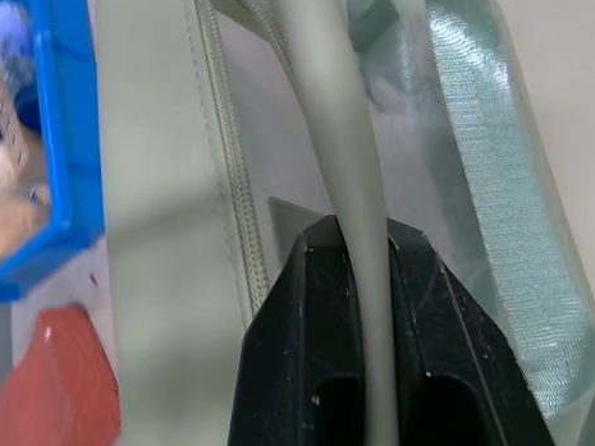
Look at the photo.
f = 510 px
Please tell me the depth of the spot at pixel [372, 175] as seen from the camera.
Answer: 0.07 m
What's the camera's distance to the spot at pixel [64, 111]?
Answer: 0.43 m
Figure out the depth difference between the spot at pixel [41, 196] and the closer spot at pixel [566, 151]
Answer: 0.29 m
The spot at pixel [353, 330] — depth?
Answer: 0.06 m
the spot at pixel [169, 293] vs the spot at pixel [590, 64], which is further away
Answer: the spot at pixel [590, 64]
